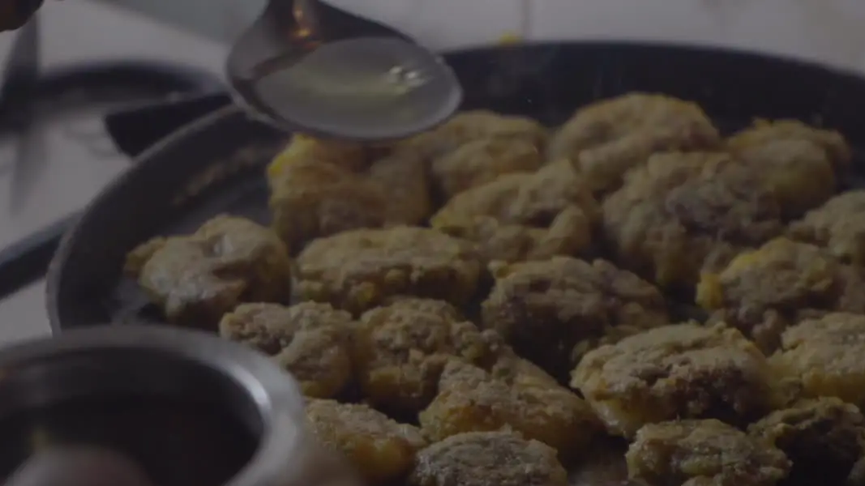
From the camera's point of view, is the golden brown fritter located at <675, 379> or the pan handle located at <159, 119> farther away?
the pan handle
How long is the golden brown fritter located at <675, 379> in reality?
around 0.056 meters
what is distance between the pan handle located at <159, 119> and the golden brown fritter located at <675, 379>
around 0.250 meters
